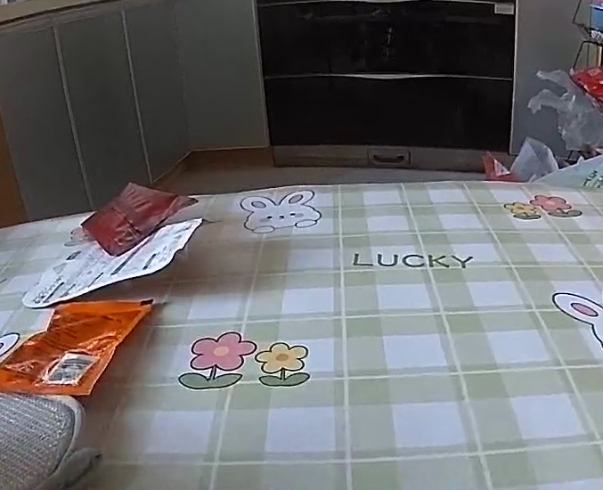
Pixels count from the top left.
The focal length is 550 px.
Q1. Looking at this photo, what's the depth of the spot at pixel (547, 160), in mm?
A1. 1401 mm.

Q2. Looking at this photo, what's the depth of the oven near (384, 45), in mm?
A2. 1871 mm.

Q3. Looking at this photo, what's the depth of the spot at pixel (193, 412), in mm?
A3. 287 mm.

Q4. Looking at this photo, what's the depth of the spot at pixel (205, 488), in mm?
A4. 239 mm.

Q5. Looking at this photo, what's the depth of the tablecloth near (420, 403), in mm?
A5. 279 mm.

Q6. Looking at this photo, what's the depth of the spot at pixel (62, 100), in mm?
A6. 1357 mm.

